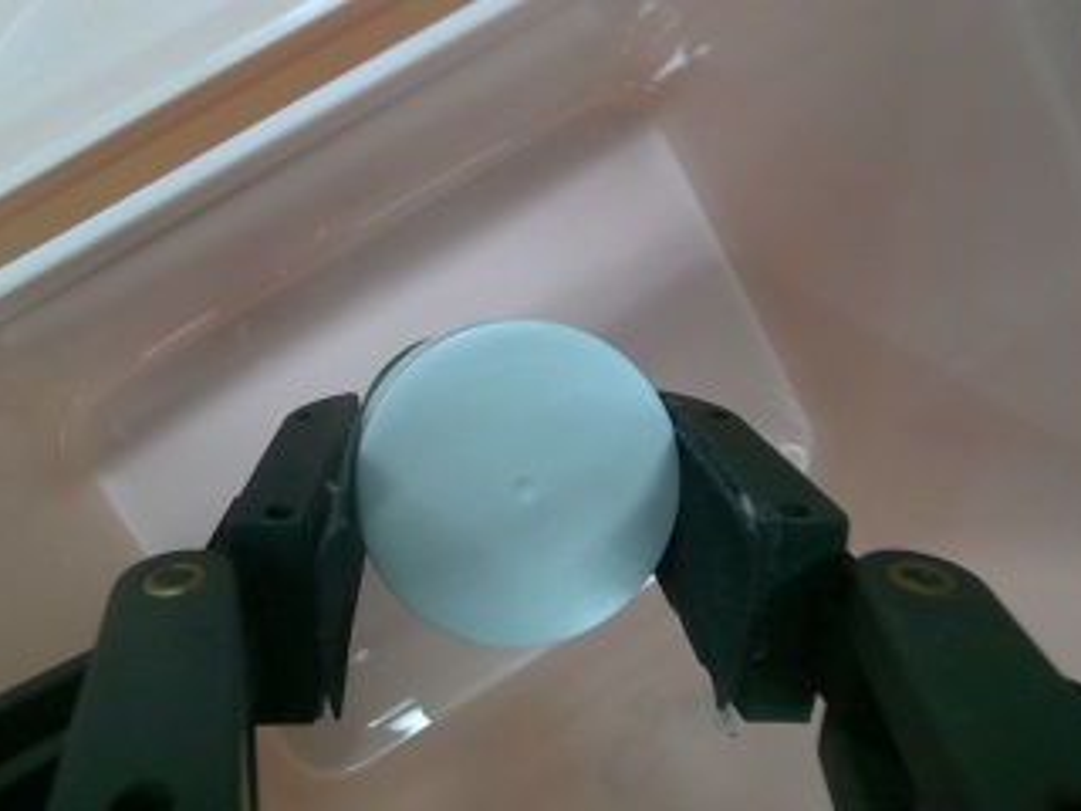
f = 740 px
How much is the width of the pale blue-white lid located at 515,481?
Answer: Around 39 mm, I'd say.
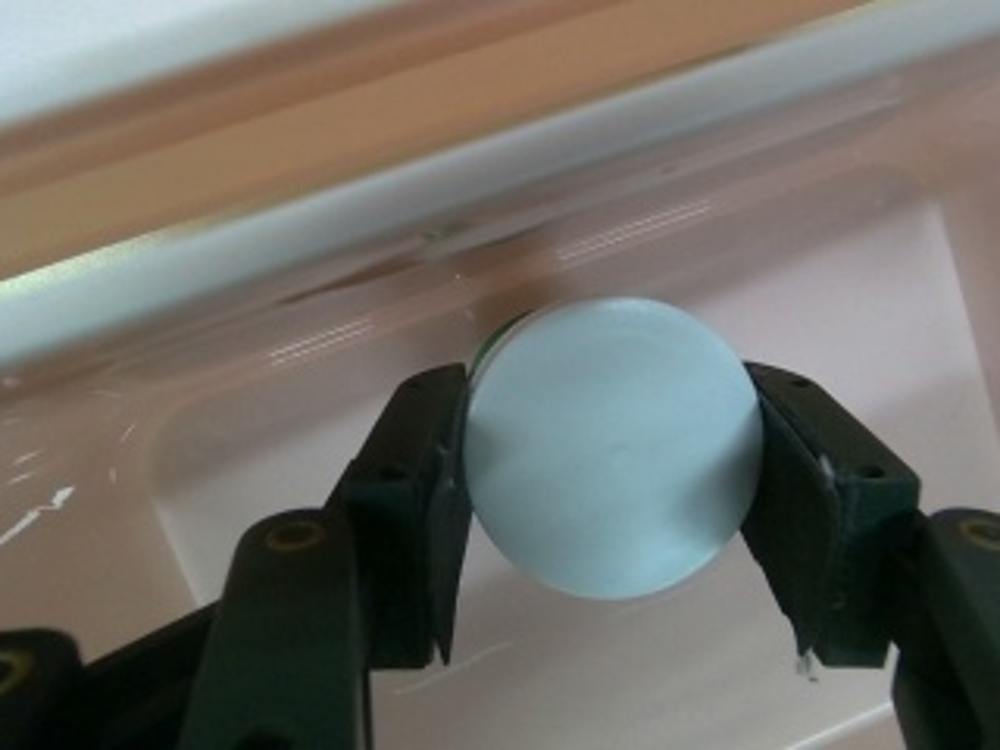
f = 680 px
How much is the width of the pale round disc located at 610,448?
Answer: Around 39 mm, I'd say.
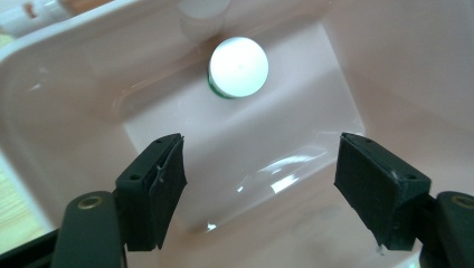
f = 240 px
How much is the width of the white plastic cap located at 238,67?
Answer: Around 41 mm, I'd say.
